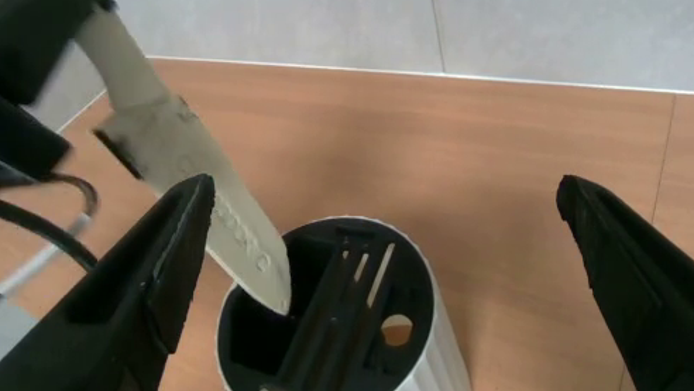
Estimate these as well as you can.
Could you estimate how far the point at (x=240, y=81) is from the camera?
97.4 cm

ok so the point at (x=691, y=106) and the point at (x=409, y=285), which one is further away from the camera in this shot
the point at (x=691, y=106)

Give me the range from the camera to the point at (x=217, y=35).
96.4 cm

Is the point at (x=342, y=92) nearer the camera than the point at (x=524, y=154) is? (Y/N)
N

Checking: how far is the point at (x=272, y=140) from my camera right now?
81.7 cm

